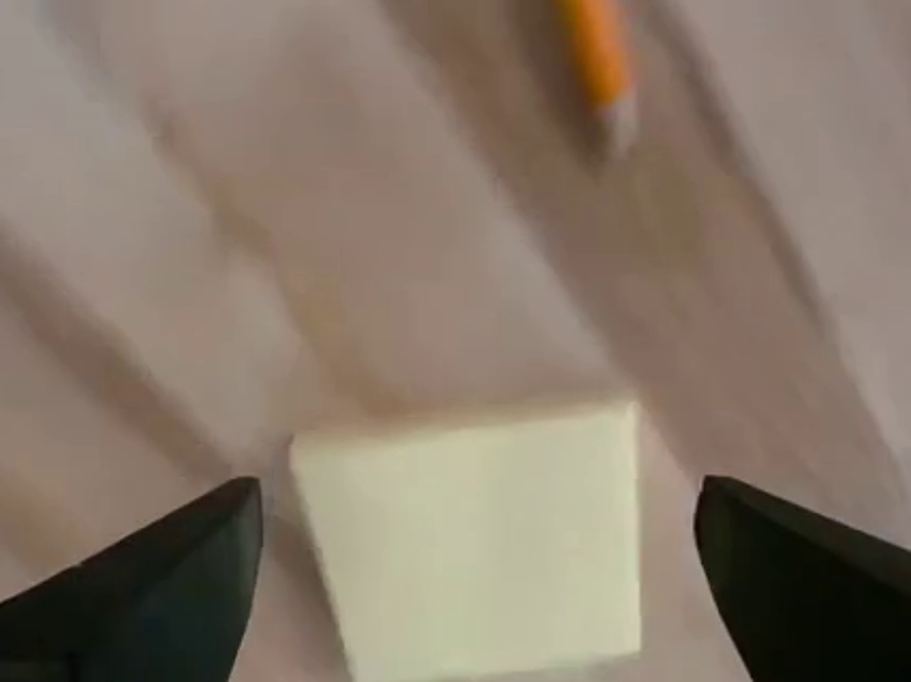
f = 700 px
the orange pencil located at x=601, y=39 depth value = 12.4 cm
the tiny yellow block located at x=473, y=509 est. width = 7.8 cm
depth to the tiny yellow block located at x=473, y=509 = 16.6 cm
